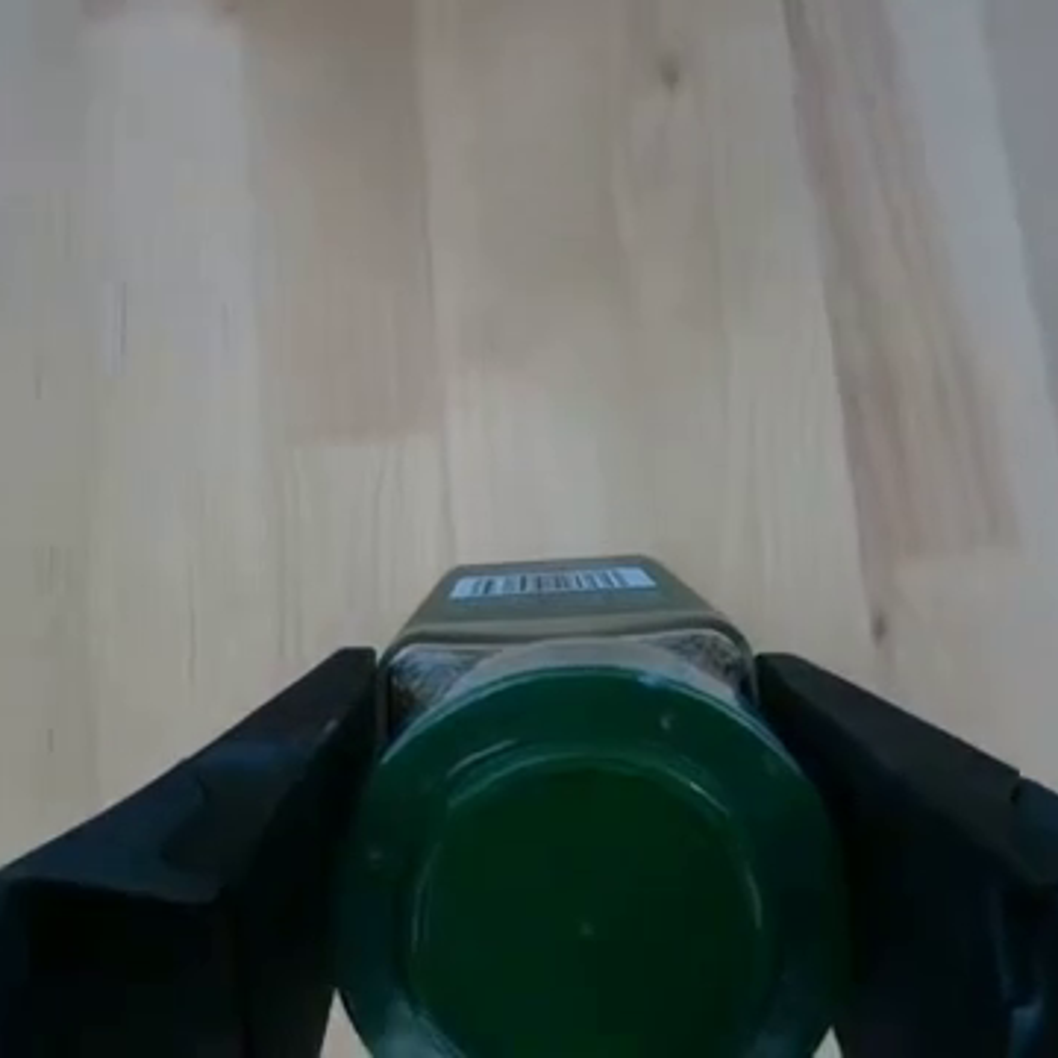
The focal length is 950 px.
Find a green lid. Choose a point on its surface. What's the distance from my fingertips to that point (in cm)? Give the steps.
Where the fingertips would meet: pixel (552, 706), depth ~ 11.0 cm
Green lid: pixel (589, 894), depth ~ 7.5 cm
Ahead = object depth - fingertip depth = 7.5 - 11.0 = -3.5 cm
Right of the fingertips ~ 0.0 cm
Down from the fingertips ~ 0.9 cm
Straight-line distance = sqrt(ahead**2 + right**2 + down**2) = sqrt((-3.5)**2 + 0.0**2 + 0.9**2) = 3.6 cm
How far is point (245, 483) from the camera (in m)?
0.238
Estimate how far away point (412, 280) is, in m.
0.241
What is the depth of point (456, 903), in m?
0.076
